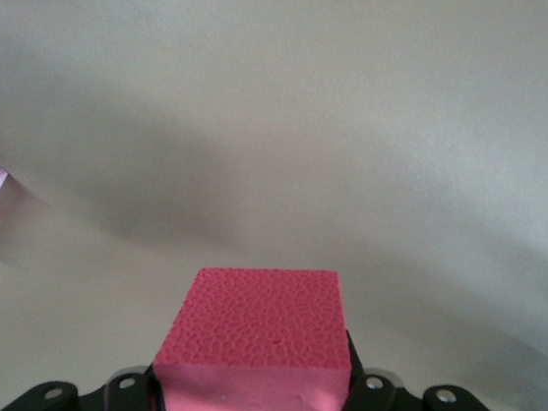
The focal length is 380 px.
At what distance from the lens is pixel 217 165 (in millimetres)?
269

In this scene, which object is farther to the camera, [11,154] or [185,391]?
[11,154]

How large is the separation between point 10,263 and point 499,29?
0.382m

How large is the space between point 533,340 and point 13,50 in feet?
1.489

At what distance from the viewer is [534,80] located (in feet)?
0.828

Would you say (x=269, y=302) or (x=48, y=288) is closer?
(x=269, y=302)

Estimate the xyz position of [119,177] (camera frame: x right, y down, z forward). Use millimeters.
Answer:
(-108, -19, 271)

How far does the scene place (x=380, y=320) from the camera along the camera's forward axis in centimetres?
31.2

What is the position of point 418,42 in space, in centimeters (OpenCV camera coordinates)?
(9.3, -10.5, 24.4)

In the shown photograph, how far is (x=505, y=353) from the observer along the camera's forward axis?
32.6 centimetres

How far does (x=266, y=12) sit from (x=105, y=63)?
4.19 inches

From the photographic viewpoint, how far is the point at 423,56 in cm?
24.7

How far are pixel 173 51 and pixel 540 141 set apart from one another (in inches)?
10.24

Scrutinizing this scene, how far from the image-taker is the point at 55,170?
0.269m

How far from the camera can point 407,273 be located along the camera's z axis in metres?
0.299

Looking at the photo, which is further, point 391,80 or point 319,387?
point 391,80

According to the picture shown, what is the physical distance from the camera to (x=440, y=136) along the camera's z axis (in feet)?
0.866

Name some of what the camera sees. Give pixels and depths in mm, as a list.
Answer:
- red cube (255, 344): 117 mm
